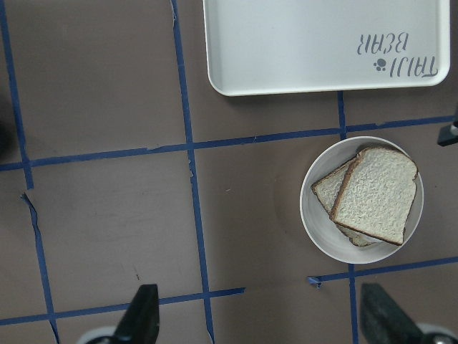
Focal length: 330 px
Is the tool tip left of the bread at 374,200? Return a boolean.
True

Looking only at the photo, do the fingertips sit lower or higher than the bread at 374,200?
Lower

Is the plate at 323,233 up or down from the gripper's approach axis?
Down

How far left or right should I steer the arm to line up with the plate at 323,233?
Right by 133 mm

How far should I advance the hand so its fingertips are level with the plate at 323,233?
Approx. 365 mm

